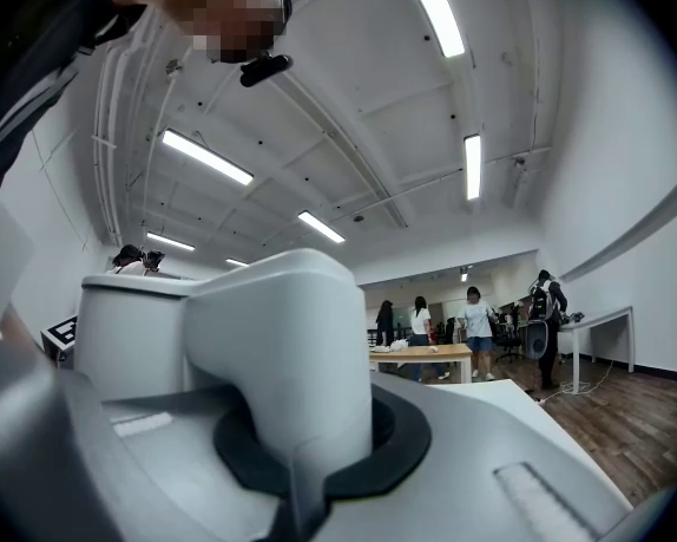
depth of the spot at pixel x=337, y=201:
348.2 cm
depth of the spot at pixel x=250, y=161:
242.6 cm
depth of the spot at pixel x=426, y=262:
355.5 cm
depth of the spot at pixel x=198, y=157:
144.9 cm
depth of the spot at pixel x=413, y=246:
379.5 cm
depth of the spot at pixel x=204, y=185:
276.6 cm
